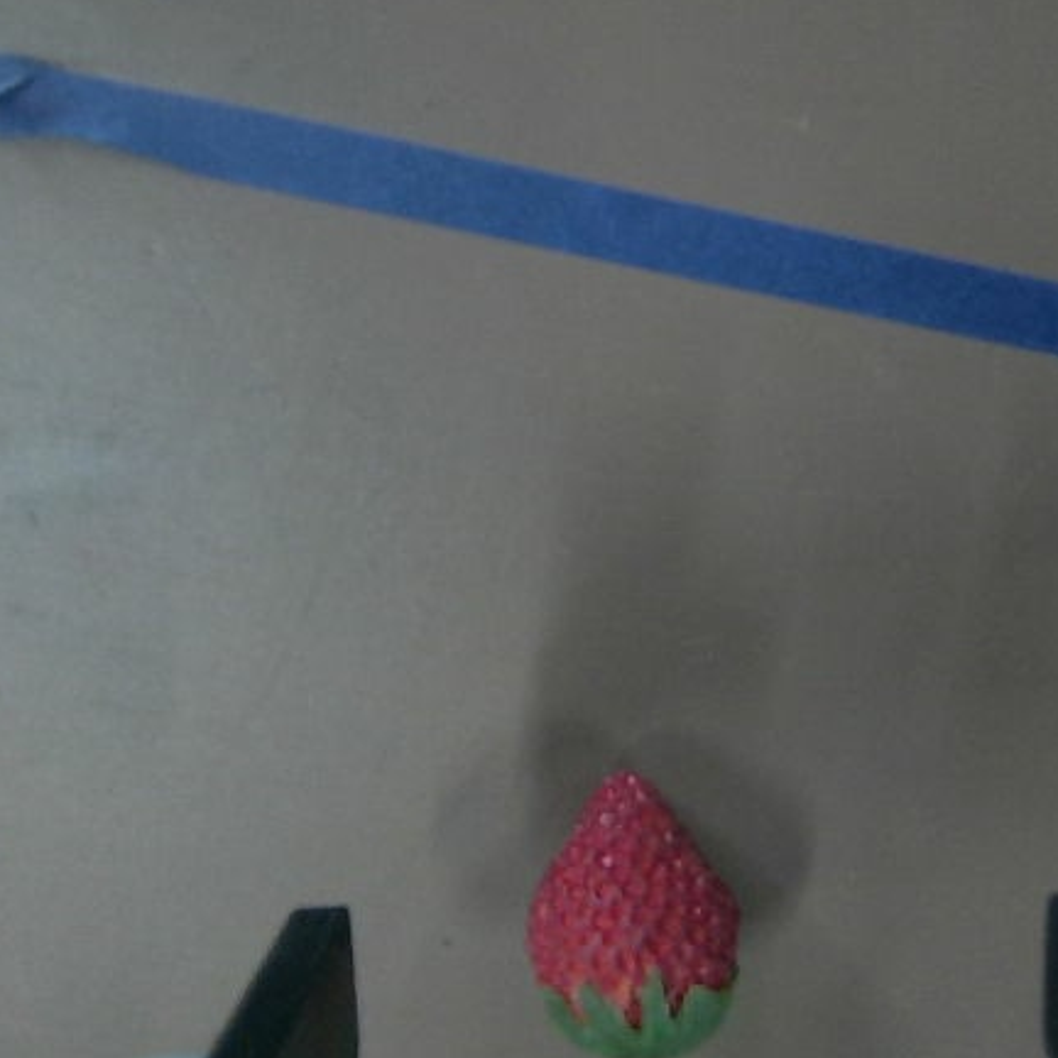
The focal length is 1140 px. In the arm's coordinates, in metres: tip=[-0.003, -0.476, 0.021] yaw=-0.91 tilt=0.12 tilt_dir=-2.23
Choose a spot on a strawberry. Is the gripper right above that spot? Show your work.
Strawberry: pixel (633, 924)
Going straight down, the gripper lands at: (692, 927)
Offset right in the picture ≈ -0.009 m
Offset up in the picture ≈ 0.002 m
Picture right, in the arm's axes = (cos(yaw), sin(yaw)) = (cos(-0.91), sin(-0.91)) = (0.614, -0.790)
Picture up, in the arm's axes = (-sin(yaw), cos(yaw)) = (0.790, 0.614)
Move = offset right · picture right + offset up · picture up = -0.009 · (0.614, -0.790) + 0.002 · (0.790, 0.614) = (-0.004, 0.008) m
Target = tip + move = (-0.003, -0.476) + (-0.004, 0.008) = (-0.007, -0.468) m
Length of the move = √((-0.004)² + 0.008²) = 0.009 m
Lined up (within 0.02 m)? 0.009 < 0.02, so yes
